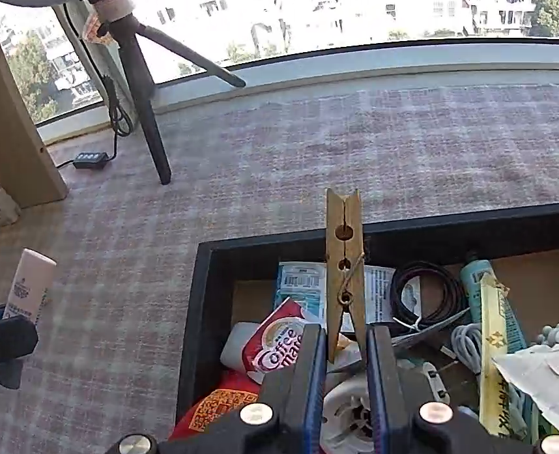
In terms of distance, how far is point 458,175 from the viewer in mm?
340

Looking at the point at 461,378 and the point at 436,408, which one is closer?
the point at 436,408

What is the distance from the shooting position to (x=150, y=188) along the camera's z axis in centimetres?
44.2

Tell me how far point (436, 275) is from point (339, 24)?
335 millimetres

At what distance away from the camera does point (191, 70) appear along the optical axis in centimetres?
51.8

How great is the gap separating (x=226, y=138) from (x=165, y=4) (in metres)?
0.199

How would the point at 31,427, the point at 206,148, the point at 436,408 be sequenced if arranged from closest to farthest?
the point at 436,408 → the point at 31,427 → the point at 206,148

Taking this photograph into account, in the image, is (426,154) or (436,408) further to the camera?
(426,154)

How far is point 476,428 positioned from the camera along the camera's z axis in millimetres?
67

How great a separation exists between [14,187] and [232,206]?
35.5 cm

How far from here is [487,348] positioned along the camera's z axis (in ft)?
0.626

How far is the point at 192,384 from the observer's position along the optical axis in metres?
0.245

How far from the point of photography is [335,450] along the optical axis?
7.41 inches

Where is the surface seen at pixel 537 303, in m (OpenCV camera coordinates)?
(0.190, 0.058, 0.250)

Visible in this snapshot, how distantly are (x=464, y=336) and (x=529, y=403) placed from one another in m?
0.095

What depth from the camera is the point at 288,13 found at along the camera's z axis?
1.452 feet

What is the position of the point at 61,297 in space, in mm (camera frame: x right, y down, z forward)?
(-240, 74, 387)

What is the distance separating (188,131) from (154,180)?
0.081 metres

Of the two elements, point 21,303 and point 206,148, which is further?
point 206,148

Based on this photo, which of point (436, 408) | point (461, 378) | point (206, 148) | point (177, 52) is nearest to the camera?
point (436, 408)

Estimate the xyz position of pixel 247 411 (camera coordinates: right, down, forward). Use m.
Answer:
(-0.008, 0.039, 0.080)

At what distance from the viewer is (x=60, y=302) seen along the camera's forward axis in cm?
38.3

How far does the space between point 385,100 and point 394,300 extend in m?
0.252
